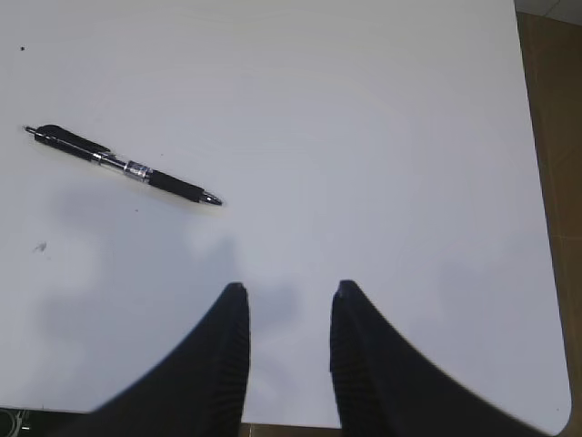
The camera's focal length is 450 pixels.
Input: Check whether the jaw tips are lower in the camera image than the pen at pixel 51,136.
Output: Yes.
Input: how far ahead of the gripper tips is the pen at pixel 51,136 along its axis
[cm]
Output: 21.1 cm.
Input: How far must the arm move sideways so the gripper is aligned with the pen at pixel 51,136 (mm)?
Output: Left by 162 mm.
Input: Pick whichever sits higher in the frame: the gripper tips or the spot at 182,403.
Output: The gripper tips.
